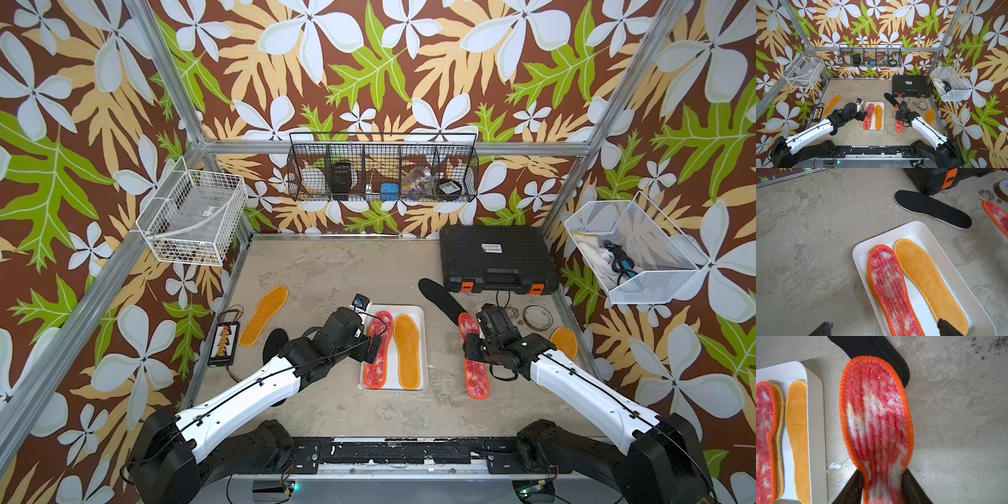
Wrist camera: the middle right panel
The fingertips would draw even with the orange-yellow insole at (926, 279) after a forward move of 15 cm.
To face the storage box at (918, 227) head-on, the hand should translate 8 cm to the right and 4 cm up.
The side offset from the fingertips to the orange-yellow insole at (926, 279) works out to 9 cm to the right.
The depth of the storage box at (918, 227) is 28 cm.
